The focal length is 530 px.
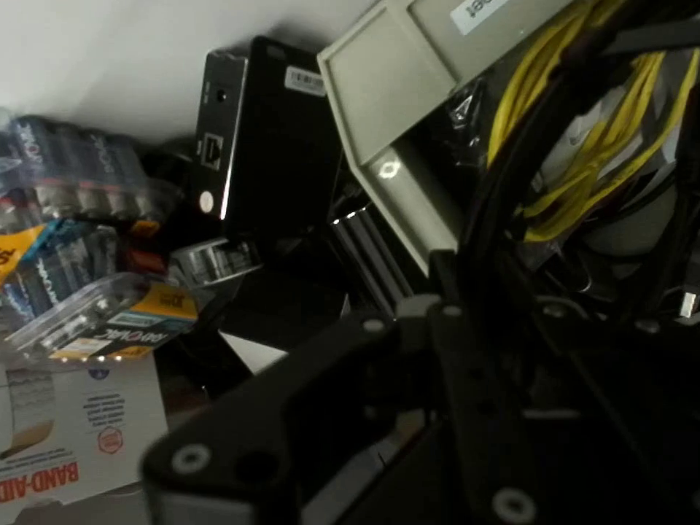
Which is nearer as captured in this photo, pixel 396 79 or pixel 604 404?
pixel 604 404

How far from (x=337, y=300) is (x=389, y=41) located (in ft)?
0.487

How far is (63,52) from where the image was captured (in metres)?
0.213

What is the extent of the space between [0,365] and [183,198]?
11.7 centimetres

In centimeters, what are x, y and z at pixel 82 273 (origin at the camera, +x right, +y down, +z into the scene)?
(-11.3, 0.5, 23.2)

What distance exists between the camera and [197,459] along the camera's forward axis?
0.084 meters

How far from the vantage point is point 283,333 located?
11.83 inches

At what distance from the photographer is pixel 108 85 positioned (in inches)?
9.31

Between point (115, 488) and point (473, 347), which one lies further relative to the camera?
point (473, 347)

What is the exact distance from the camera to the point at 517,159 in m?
0.136

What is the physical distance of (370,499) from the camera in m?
0.078

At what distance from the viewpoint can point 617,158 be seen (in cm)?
32.9

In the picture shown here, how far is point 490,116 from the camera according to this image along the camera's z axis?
0.811 ft

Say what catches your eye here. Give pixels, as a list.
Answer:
- black cable (525,139)

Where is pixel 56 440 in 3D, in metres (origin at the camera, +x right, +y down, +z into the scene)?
(-0.145, 0.088, 0.271)

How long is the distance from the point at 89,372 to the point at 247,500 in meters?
0.246

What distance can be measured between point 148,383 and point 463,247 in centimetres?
24.3

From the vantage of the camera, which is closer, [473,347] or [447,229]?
[473,347]
